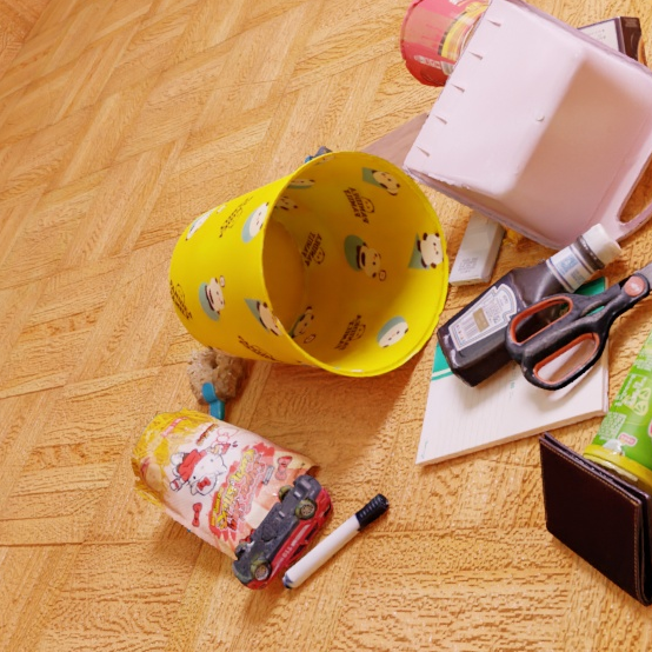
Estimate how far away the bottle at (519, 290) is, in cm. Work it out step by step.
Edge pixels: (449, 368), (610, 236)
True size ≈ 19.9 cm
Size in the image = √((610 − 449)² + (368 − 236)²) = 208 px
Focal length ≈ 1080 px
Distance = focal length × true size ÷ size in the image = 1080 × 19.9 ÷ 208 = 103.3 cm
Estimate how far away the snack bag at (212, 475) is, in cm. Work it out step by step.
Edge pixels: (146, 427), (270, 509)
True size ≈ 16.0 cm
Size in the image = √((270 − 146)² + (509 − 427)²) = 149 px
Distance = focal length × true size ÷ size in the image = 1080 × 16.0 ÷ 149 = 116.0 cm
